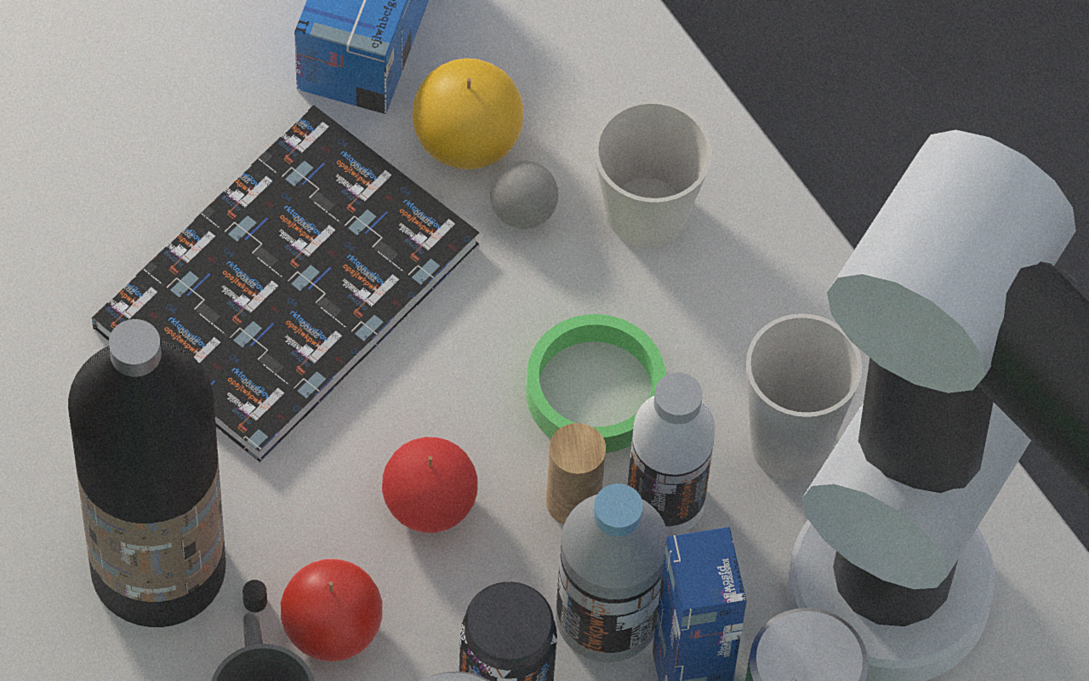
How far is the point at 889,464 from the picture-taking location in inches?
107.15

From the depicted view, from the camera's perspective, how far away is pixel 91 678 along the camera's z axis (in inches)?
114.72

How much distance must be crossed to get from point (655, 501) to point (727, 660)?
141mm

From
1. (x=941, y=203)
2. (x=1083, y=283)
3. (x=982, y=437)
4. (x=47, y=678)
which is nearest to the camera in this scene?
(x=941, y=203)

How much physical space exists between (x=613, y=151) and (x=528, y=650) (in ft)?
1.359

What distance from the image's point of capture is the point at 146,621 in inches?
115.15

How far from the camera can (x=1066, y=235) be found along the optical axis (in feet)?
8.433

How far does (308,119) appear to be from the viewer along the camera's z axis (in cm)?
309.3

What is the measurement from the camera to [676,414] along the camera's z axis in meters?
2.843

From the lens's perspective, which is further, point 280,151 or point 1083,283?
point 1083,283

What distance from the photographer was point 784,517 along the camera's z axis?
2.982m

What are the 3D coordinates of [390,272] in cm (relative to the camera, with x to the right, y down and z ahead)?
(-10.3, -4.5, 304.0)

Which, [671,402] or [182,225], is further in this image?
[182,225]

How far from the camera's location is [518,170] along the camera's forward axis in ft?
9.996

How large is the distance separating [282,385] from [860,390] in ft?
1.262

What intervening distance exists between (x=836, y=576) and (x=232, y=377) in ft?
1.382

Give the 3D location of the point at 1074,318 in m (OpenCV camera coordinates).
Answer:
(0.295, -0.012, 2.534)

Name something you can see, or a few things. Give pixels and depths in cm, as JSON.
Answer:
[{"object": "cylinder", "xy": [573, 468], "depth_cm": 290.8}, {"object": "cup", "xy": [799, 392], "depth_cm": 299.5}]
